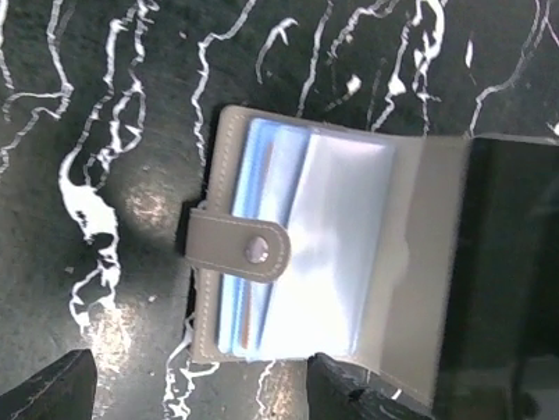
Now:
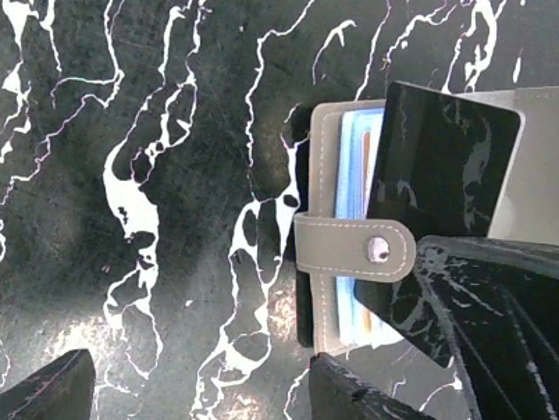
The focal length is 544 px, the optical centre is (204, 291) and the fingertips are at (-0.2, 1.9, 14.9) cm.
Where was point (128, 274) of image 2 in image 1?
[91, 274]
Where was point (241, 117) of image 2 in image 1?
[189, 119]
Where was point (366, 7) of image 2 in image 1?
[306, 5]
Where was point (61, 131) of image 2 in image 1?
[17, 144]
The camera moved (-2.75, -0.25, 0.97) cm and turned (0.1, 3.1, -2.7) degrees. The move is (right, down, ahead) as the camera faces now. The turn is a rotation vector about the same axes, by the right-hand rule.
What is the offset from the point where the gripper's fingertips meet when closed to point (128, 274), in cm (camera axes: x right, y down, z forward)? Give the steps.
Match in image 1: (91, 274)
Lens distortion: small
With the camera's turn undone = (91, 274) rotated by (-0.1, -3.1, 2.7) degrees = (61, 269)
Parallax in x = 61 - 128 = -67 px
Pixels from centre = 61 - 204 = -143 px
Depth = (focal length × move right - pixels from centre × move ahead) / parallax = (544 × (-2.75) - (-143) × 0.97) / (-67) = (-1496 - (-138.71)) / (-67) = -1357.29 / (-67) = 20.3 cm
Right of the camera = (x - centre x) × depth / focal length = (128 - 204) × 20.3 / 544 = -2.8 cm
Down from the camera = (y - centre y) × depth / focal length = (274 - 291) × 20.3 / 544 = -0.6 cm
Offset = (right, down, depth) - fingertips = (-2.8, -0.6, 20.3) - (-0.2, 1.9, 14.9) = (-2.6, -2.5, 5.4) cm
Between the fingers? no
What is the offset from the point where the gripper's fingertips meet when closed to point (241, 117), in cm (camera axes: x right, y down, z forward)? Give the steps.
Match in image 1: (189, 119)
Lens distortion: small
With the camera's turn undone = (189, 119) rotated by (-0.1, -3.1, 2.7) degrees = (168, 118)
Parallax in x = 168 - 241 = -73 px
Pixels from centre = 168 - 204 = -36 px
Depth = (focal length × move right - pixels from centre × move ahead) / parallax = (544 × (-2.75) - (-36) × 0.97) / (-73) = (-1496 - (-34.92)) / (-73) = -1461.08 / (-73) = 20.0 cm
Right of the camera = (x - centre x) × depth / focal length = (241 - 204) × 20.0 / 544 = 1.4 cm
Down from the camera = (y - centre y) × depth / focal length = (117 - 291) × 20.0 / 544 = -6.4 cm
Offset = (right, down, depth) - fingertips = (1.4, -6.4, 20.0) - (-0.2, 1.9, 14.9) = (1.6, -8.3, 5.1) cm
Between the fingers? no
